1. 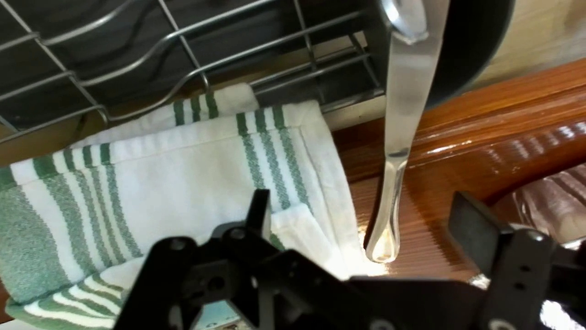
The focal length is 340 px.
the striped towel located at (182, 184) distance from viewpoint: 0.212 m
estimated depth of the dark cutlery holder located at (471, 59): 0.166 m
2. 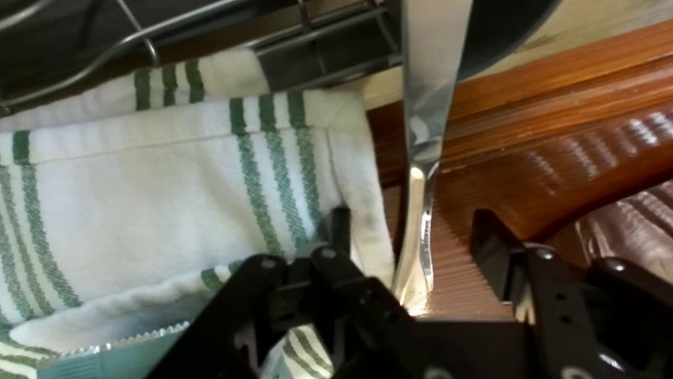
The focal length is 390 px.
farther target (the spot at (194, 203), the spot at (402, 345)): The spot at (194, 203)
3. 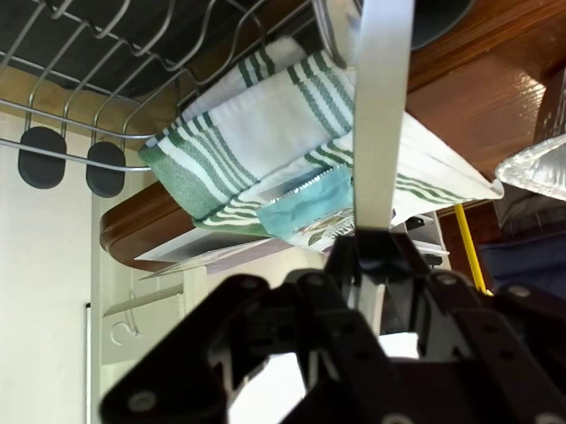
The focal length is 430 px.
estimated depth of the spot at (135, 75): 0.414 m
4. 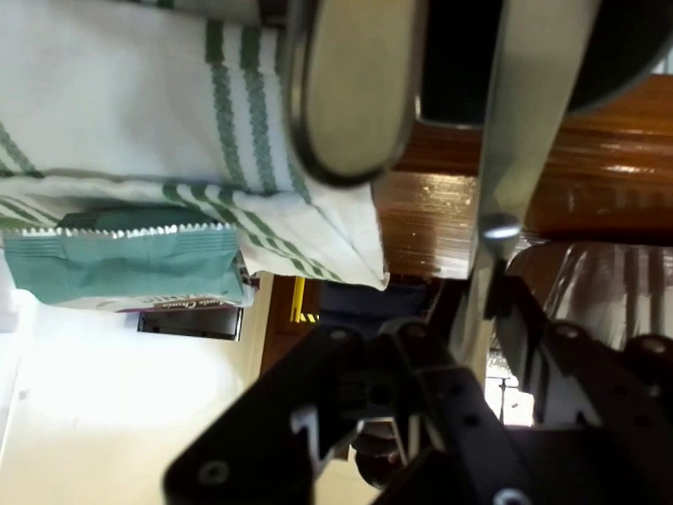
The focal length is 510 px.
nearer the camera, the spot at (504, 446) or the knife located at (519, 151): The spot at (504, 446)
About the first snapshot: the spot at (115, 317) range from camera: 0.253 m
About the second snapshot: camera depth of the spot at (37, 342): 0.170 m
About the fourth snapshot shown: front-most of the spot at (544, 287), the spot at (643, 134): The spot at (643, 134)
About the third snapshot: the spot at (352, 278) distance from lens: 0.125 m
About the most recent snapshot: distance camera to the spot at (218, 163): 0.204 m
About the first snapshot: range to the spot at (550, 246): 0.109 m
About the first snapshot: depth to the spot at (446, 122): 0.207 m
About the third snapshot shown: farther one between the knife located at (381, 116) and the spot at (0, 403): The spot at (0, 403)
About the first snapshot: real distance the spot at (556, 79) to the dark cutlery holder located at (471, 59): 0.081 m
